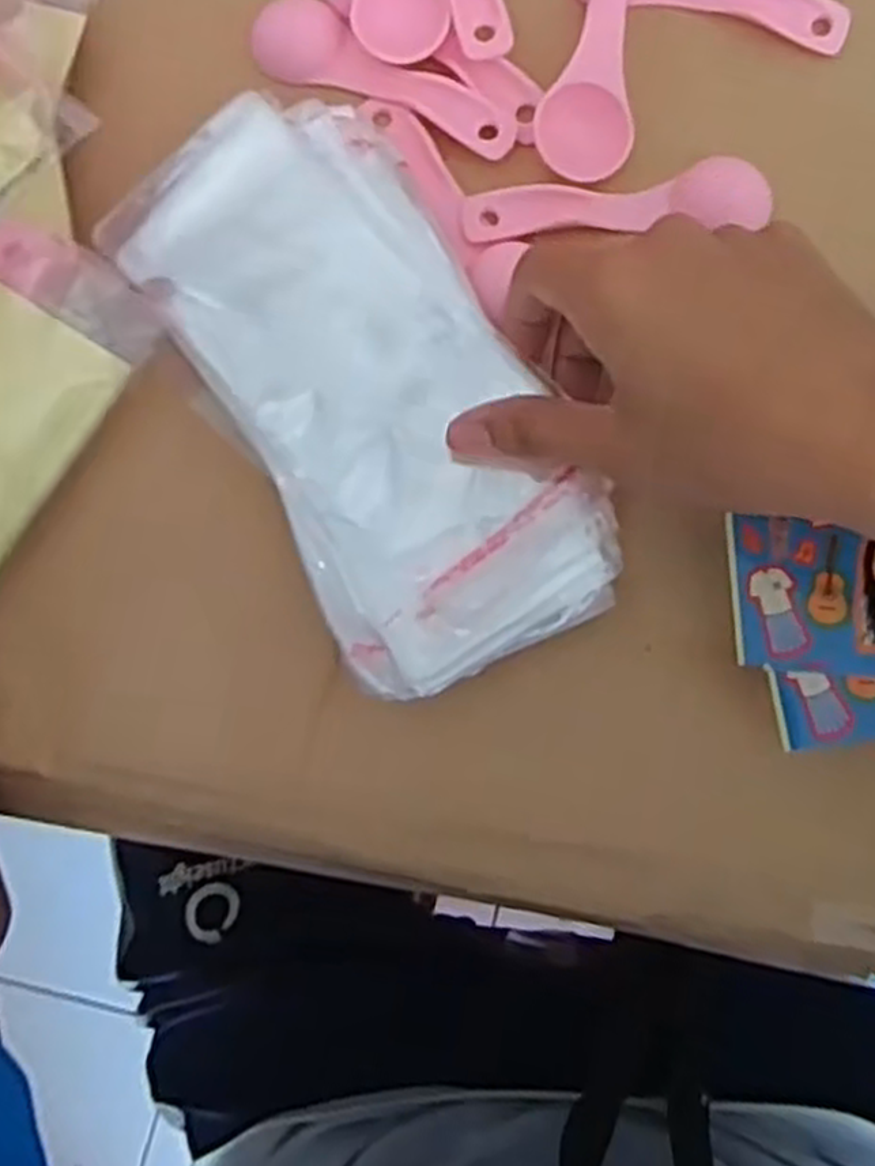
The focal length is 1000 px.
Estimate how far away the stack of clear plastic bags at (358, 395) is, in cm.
33.3
